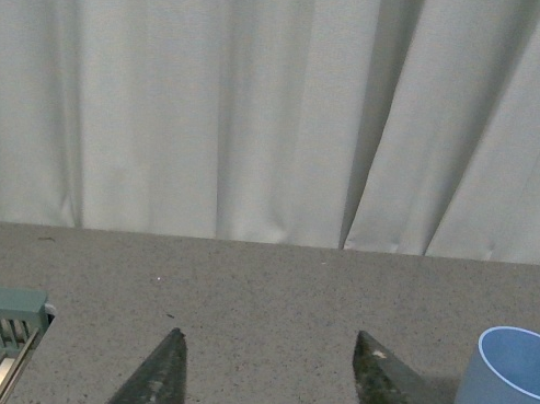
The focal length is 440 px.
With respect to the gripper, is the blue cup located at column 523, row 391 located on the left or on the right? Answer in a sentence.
Aligning the TCP with the blue cup located at column 523, row 391 requires a shift to the right.
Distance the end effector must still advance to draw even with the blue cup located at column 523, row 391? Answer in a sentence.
Measured along the approach axis, the fingertips are short of the blue cup located at column 523, row 391 by 14.9 cm.
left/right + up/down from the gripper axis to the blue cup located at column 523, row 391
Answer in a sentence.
To center the blue cup located at column 523, row 391 on the tool axis, the gripper moves 20.9 cm to the right and 16.8 cm down.
